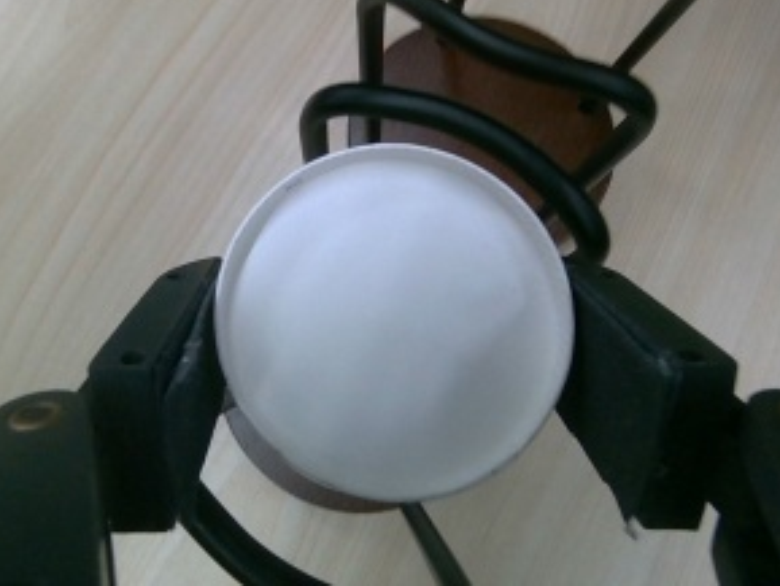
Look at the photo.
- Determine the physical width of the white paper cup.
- 2.0 in
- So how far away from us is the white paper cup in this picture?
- 3.3 in
